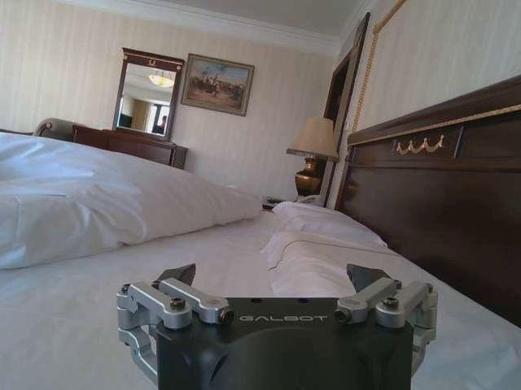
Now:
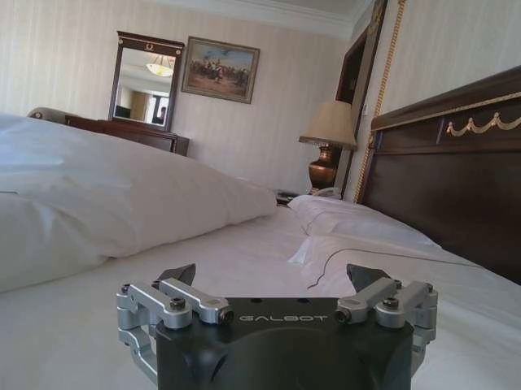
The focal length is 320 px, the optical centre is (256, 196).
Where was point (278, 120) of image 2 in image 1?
[271, 132]
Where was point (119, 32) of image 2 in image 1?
[124, 49]
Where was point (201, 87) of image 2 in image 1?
[199, 100]
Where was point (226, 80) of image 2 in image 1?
[223, 94]
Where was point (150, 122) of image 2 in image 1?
[151, 131]
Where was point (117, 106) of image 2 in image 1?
[120, 116]
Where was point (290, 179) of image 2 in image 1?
[280, 187]
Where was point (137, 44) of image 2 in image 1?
[141, 59]
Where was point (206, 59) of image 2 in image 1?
[204, 74]
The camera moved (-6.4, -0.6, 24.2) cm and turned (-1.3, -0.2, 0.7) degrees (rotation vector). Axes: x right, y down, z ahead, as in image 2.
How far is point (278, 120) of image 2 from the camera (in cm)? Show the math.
Match in image 1: (271, 132)
Lens distortion: small
With the camera's turn undone = (271, 132) rotated by (1.3, 0.2, -0.7) degrees = (271, 124)
Parallax in x = 271 − 278 = -7 px, too small to triangulate
Estimated depth ≈ 365.2 cm
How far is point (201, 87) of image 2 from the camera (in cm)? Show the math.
Match in image 1: (199, 100)
Lens distortion: small
With the camera's turn undone = (199, 100) rotated by (1.3, 0.2, -0.7) degrees = (199, 93)
Parallax in y = 93 − 87 = 6 px, too small to triangulate
Estimated depth ≈ 361.8 cm
